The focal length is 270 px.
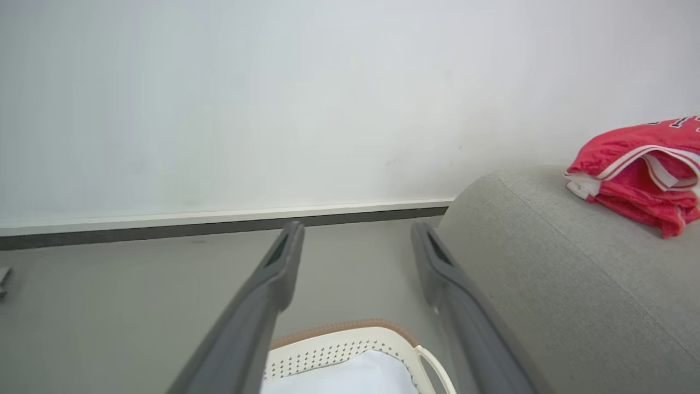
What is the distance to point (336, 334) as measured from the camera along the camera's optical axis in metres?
0.412

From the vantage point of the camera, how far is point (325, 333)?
39.9cm

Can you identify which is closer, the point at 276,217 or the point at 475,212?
the point at 475,212

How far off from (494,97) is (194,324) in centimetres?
85.0

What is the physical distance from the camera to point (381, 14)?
1.562 ft

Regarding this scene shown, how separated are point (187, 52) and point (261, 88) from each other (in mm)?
127

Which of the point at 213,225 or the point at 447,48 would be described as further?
the point at 213,225

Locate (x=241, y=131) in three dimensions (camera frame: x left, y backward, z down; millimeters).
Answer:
(221, -537, -156)

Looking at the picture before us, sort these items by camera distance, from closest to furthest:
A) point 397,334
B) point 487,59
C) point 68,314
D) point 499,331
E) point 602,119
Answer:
point 499,331 < point 397,334 < point 68,314 < point 487,59 < point 602,119

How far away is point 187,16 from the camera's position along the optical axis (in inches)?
15.58

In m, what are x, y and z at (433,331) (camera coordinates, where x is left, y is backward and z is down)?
(-0.177, -0.569, 0.264)

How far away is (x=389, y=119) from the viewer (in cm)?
62.0

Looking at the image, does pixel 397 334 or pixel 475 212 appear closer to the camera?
pixel 397 334

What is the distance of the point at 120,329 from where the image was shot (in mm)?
469

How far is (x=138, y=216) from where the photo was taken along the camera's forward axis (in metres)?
0.585

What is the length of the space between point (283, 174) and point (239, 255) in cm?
22.3

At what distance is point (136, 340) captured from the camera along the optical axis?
0.461 metres

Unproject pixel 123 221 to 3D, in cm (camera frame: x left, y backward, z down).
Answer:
(49.9, -57.1, 2.8)

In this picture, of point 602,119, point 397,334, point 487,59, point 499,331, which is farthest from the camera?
point 602,119

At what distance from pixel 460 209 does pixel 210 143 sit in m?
0.527

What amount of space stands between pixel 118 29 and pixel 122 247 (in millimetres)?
454

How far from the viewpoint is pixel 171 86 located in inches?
17.67

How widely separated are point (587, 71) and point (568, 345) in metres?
0.744
